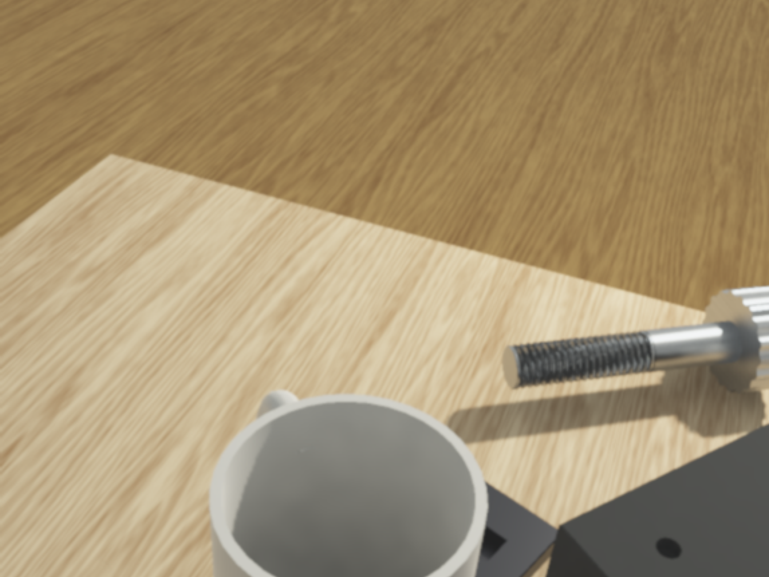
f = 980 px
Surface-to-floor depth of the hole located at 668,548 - 0.2 inches
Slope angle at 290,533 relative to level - 90 deg
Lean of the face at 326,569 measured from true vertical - 0 deg
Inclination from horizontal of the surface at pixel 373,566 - 90 deg
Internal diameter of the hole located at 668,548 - 0.3 inches
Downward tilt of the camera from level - 37 deg
